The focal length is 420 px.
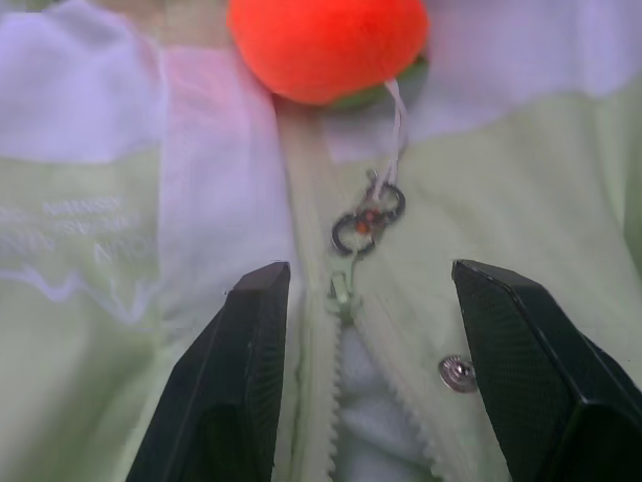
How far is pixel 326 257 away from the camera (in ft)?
0.40

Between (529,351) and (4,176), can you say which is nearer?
(529,351)

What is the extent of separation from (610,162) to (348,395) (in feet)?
0.37

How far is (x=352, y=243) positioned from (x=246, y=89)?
7.3 centimetres

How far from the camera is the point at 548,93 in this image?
15.1 centimetres

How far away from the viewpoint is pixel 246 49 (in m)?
0.15

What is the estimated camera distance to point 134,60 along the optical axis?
0.17 meters

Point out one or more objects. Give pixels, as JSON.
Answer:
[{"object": "small metal ring", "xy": [366, 218]}]

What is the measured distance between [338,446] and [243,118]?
10.8cm

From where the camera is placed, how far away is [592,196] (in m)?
0.13

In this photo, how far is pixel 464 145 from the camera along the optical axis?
14.7 cm

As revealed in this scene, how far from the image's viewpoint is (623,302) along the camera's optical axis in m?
0.11

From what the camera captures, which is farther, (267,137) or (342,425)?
(267,137)

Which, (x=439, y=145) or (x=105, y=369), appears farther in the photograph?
(x=439, y=145)

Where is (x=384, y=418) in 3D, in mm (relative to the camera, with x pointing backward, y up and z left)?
(-93, -40, -14)

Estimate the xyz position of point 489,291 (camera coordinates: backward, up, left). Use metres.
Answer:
(-0.083, -0.010, -0.034)

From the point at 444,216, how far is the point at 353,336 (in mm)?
52

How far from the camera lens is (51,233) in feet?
0.39
